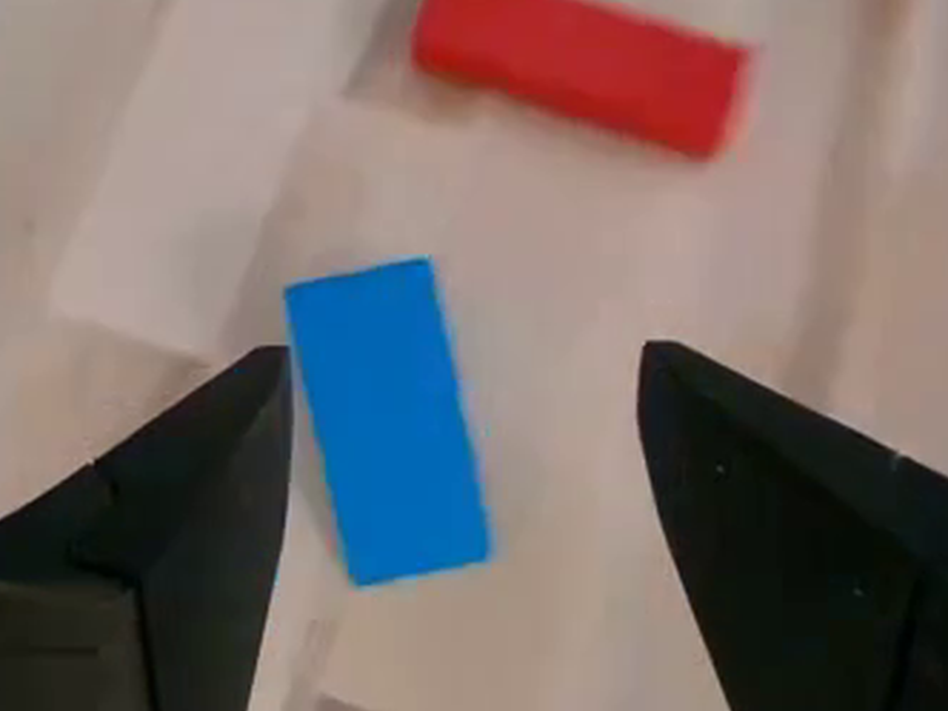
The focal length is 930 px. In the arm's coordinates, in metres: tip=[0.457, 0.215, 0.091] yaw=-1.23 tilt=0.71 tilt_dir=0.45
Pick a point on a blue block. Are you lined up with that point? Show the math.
Blue block: at (375, 358)
Spot straight below the gripper: (478, 457)
Gap right in the picture ≈ -0.020 m
Gap up in the picture ≈ 0.020 m
Picture right, in the arm's axes = (cos(yaw), sin(yaw)) = (cos(-1.23), sin(-1.23)) = (0.334, -0.942)
Picture up, in the arm's axes = (-sin(yaw), cos(yaw)) = (0.942, 0.334)
Move = gap right × picture right + gap up × picture up = -0.020 × (0.334, -0.942) + 0.020 × (0.942, 0.334) = (0.012, 0.026) m
Goal = tip + move = (0.457, 0.215) + (0.012, 0.026) = (0.469, 0.241) m
Distance to move = √(0.012² + 0.026²) = 0.029 m
Lined up (within 0.02 m)? 0.029 ≥ 0.02, so no
